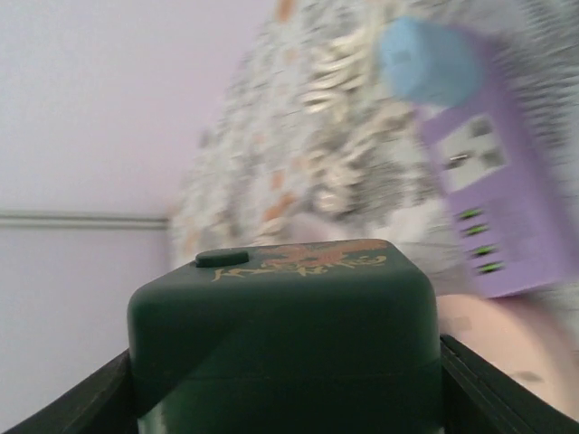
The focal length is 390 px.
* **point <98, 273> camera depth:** 858 millimetres.
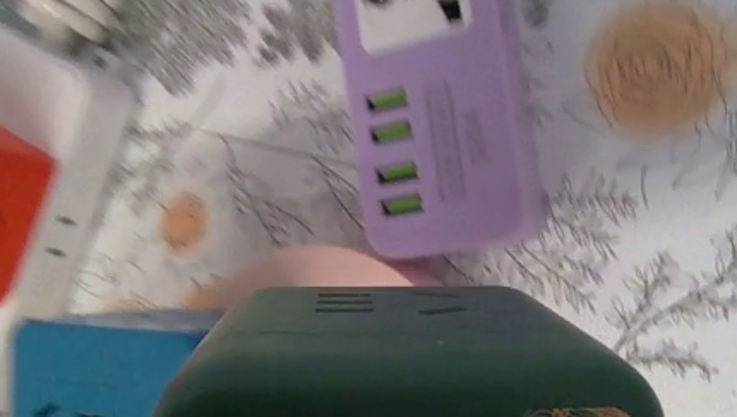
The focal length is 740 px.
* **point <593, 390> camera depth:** 75 millimetres.
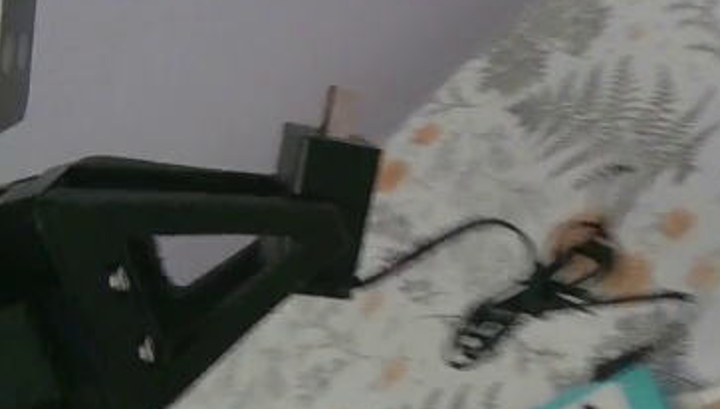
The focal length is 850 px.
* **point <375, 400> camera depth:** 494 millimetres.
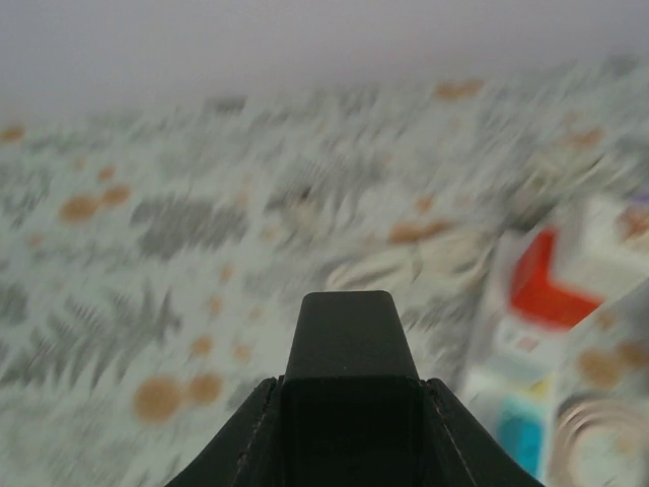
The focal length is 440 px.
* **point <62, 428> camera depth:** 369 millimetres.
